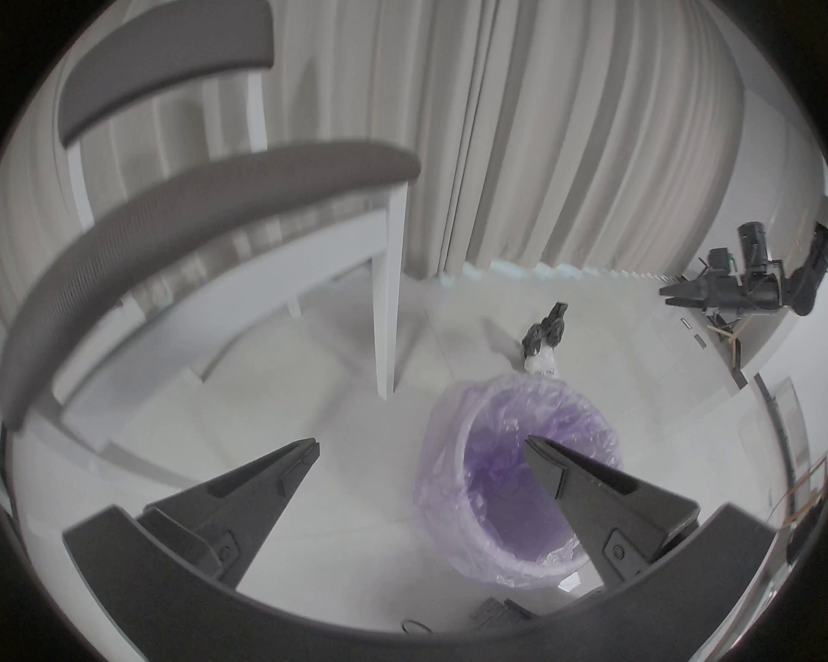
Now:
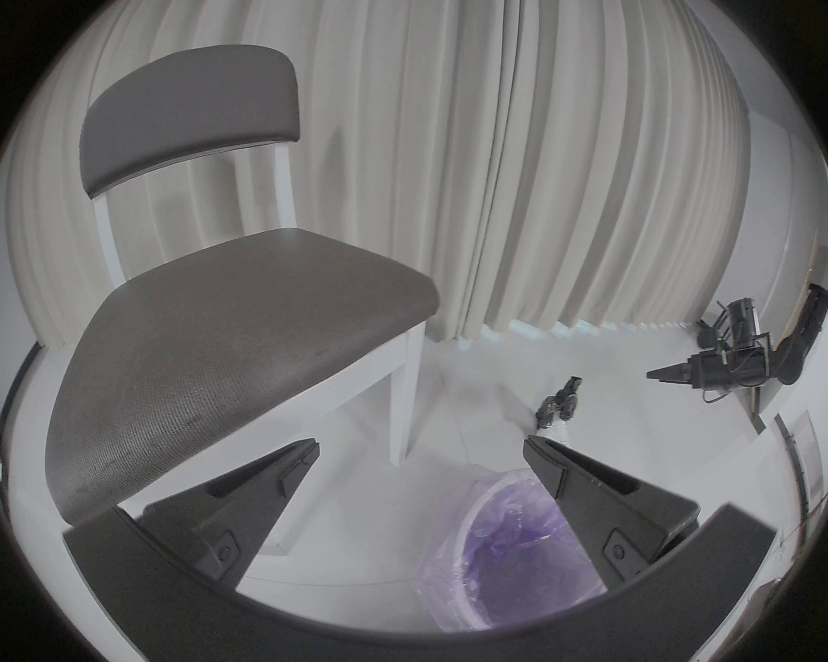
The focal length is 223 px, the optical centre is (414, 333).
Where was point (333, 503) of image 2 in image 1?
[322, 442]
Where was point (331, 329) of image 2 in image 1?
[307, 167]
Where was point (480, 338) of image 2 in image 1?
[462, 275]
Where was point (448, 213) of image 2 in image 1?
[426, 143]
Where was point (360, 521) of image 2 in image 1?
[352, 458]
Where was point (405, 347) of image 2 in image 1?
[385, 228]
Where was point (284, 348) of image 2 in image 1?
[257, 175]
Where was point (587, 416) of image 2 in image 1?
[573, 349]
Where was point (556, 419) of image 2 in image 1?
[544, 345]
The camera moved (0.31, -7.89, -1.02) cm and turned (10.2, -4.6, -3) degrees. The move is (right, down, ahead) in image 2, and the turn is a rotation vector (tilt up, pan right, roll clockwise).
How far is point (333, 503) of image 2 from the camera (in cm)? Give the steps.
In image 1: (322, 442)
Lens distortion: too large to triangulate
Depth by eye ≈ 37.8 cm
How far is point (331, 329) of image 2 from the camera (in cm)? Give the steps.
In image 1: (307, 167)
Lens distortion: too large to triangulate
Depth by eye ≈ 13.6 cm
